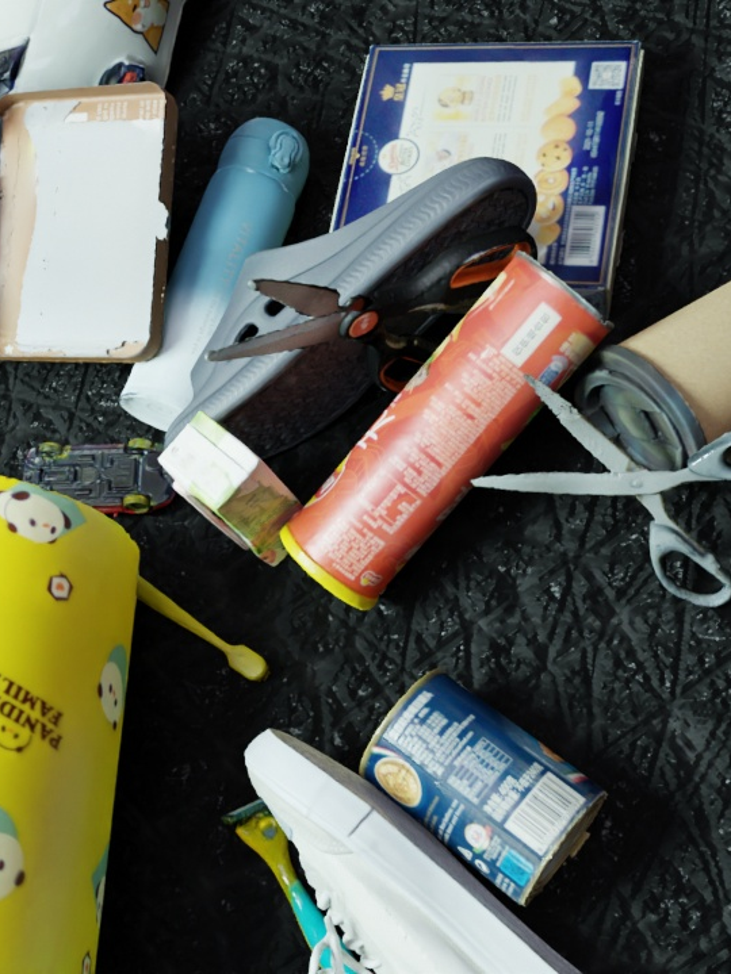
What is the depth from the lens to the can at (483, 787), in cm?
66.6
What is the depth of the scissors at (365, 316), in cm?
70.6
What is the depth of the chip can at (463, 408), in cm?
71.4
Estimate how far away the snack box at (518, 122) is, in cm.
81.0
